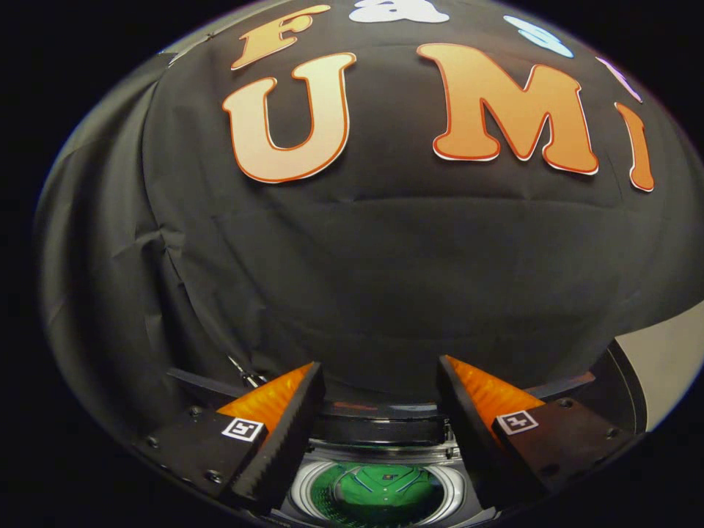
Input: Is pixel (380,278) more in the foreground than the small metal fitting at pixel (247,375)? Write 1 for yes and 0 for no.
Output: 1
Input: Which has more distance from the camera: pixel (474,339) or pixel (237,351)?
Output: Pixel (237,351).
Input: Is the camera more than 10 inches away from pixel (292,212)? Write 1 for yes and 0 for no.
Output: 1
